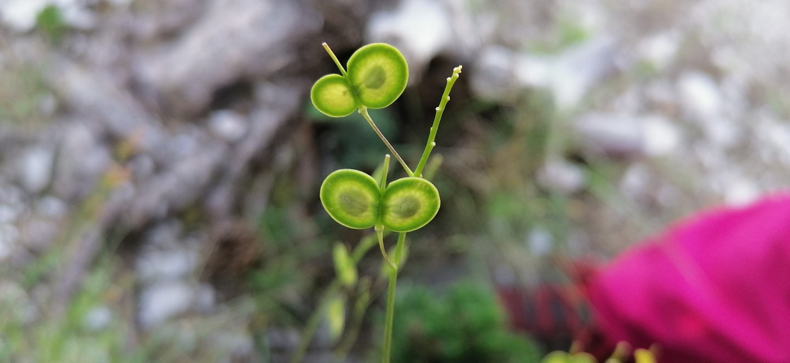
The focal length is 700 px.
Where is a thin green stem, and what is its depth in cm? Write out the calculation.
Location: (437, 122)
Edge pixels: (417, 176), (458, 65)
Size in the image = √((458 − 417)² + (176 − 65)²) = 118 px
Physical size ≈ 1.0 cm
Depth = focal length × physical size ÷ size in the image = 700 × 1.0 ÷ 118 = 5.9 cm
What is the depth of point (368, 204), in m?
0.065
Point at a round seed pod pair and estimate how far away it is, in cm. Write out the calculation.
Location: (378, 203)
Edge pixels: (320, 194), (438, 208)
Size in the image = √((438 − 320)² + (208 − 194)²) = 119 px
Physical size ≈ 1.1 cm
Depth = focal length × physical size ÷ size in the image = 700 × 1.1 ÷ 119 = 6.5 cm
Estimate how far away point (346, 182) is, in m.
0.064
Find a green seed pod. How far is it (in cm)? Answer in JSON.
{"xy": [377, 74], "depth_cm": 6.7}
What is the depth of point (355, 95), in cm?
6.9
